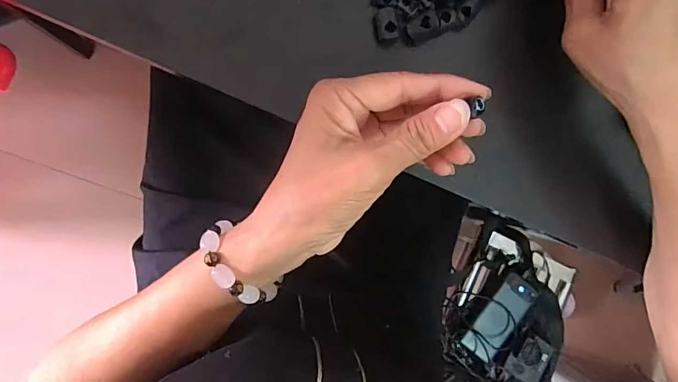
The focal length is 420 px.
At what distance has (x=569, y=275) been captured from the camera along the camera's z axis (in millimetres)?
764

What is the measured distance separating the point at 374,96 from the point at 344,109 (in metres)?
0.017

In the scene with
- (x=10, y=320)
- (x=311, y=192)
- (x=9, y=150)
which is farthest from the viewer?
(x=10, y=320)

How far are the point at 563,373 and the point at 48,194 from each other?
1.271 meters

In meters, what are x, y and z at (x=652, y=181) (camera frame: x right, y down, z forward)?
(0.190, -0.006, 0.251)

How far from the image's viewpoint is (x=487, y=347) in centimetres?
70.3

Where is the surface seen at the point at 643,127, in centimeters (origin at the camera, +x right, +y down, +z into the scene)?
(17.4, -3.6, 23.5)

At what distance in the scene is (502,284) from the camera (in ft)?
2.385

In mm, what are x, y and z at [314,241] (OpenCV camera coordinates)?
(-12, 26, 219)

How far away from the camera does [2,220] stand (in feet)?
2.973

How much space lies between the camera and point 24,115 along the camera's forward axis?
86.7cm

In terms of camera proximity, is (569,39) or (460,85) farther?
(569,39)

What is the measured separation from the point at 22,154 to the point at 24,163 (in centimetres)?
1.8

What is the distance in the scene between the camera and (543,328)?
0.737 metres

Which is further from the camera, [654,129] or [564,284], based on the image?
[564,284]

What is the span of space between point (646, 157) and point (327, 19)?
214 millimetres

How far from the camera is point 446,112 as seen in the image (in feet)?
0.676

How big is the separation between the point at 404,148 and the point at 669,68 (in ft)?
0.495

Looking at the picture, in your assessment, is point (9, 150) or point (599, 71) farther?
point (9, 150)

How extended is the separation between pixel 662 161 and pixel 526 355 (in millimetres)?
564

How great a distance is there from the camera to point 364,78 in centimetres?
22.2

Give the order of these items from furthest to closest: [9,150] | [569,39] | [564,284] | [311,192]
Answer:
[9,150], [564,284], [569,39], [311,192]

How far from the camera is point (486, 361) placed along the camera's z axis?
2.293ft
